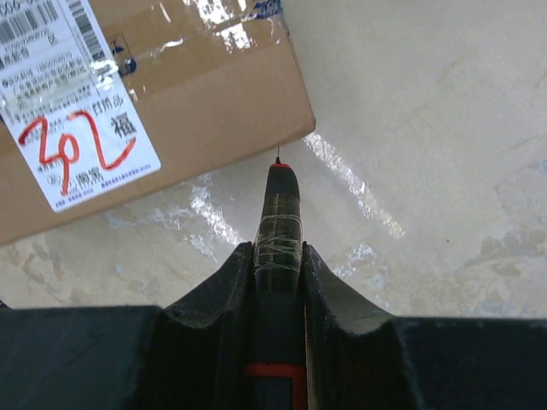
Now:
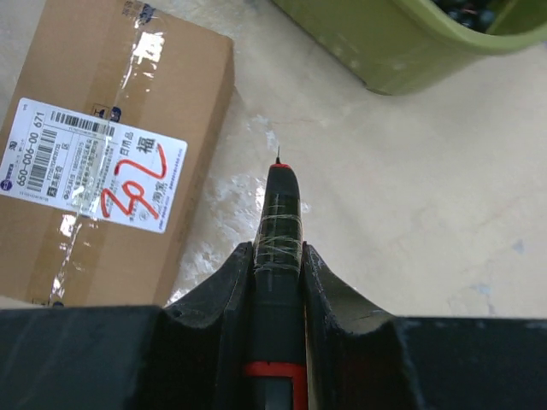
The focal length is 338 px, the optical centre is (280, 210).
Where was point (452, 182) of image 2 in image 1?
[499, 13]
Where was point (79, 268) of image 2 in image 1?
out of view
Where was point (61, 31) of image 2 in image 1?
out of view
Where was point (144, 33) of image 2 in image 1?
out of view
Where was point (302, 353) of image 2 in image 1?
on the gripper
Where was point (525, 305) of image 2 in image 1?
out of view
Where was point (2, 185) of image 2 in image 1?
out of view
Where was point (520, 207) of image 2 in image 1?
out of view
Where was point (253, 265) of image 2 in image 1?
on the gripper
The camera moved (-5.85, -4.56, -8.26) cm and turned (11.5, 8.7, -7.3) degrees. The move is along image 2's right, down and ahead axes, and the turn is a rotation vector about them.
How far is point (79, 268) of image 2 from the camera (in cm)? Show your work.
Same point in image 1: out of view, so can't triangulate
Depth by eye ~ 25.7 cm
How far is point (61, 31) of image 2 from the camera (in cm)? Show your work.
Same point in image 1: out of view, so can't triangulate
Depth by eye ~ 25.7 cm
